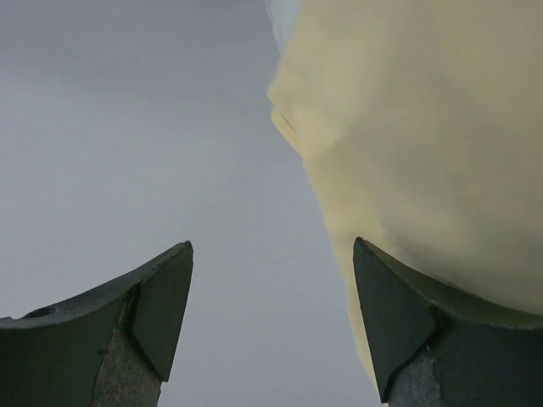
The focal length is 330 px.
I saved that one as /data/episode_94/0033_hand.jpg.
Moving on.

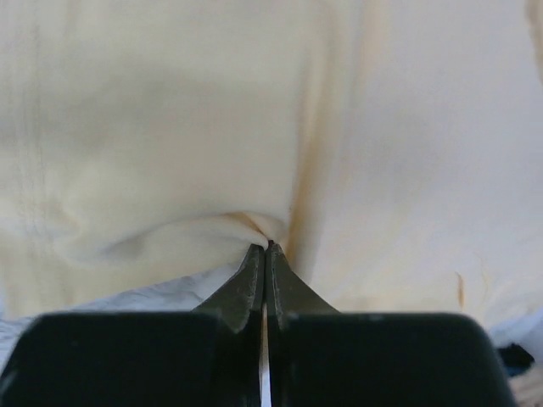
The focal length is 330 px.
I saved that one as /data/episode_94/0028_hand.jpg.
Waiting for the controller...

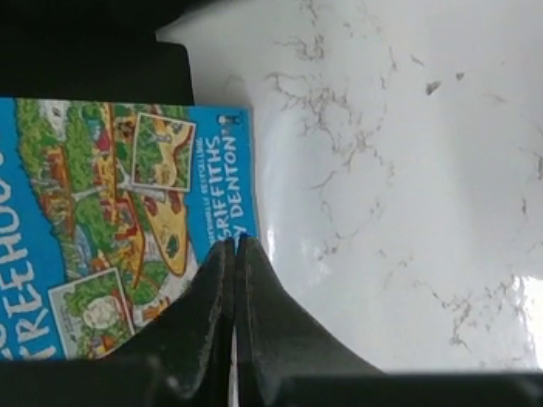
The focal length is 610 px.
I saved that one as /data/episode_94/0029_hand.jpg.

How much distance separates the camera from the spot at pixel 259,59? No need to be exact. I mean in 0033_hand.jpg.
397 mm
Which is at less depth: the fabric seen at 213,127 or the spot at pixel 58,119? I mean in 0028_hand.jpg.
the spot at pixel 58,119
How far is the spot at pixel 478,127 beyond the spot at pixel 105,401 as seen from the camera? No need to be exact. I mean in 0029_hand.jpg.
277 mm
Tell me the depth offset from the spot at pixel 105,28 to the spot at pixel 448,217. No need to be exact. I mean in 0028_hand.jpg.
137 mm
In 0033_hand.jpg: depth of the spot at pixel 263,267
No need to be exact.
405 mm
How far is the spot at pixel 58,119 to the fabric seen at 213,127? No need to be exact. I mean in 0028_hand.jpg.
56 mm
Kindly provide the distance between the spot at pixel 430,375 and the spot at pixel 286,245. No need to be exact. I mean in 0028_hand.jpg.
163 mm
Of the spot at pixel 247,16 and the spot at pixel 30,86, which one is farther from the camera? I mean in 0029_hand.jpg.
the spot at pixel 247,16
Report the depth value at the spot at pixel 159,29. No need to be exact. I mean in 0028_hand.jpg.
114 mm
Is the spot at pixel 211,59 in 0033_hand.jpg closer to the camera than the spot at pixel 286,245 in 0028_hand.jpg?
no
